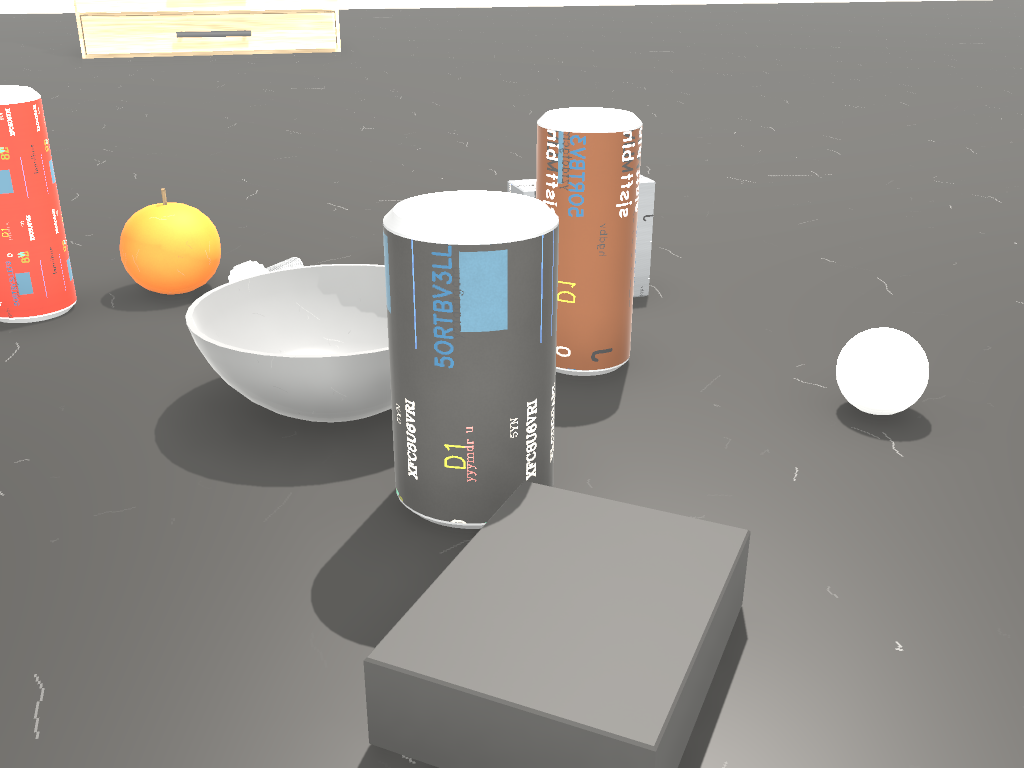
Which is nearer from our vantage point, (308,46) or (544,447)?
(544,447)

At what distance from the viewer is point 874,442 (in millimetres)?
471

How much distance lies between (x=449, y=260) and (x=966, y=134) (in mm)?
1085

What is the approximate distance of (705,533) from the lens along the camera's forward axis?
0.340 meters

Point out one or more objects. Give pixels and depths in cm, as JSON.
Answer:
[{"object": "box", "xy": [561, 639], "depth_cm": 28.8}]

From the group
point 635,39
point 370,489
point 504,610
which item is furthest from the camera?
point 635,39

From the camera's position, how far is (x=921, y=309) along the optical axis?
25.31 inches

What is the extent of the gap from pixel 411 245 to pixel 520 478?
0.331ft

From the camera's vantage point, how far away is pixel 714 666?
1.040ft

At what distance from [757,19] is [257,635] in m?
3.103

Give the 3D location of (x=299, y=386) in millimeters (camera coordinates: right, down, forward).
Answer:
(-94, 1, 446)

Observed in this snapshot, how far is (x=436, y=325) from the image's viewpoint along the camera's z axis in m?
0.364

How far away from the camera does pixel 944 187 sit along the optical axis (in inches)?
38.00

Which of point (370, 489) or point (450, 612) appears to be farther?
point (370, 489)

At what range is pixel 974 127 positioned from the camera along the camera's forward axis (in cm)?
128.1

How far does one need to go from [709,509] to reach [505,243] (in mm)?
145

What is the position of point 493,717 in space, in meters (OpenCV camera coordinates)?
(-0.005, 0.088, 0.268)

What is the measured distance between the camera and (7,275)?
59.8 cm
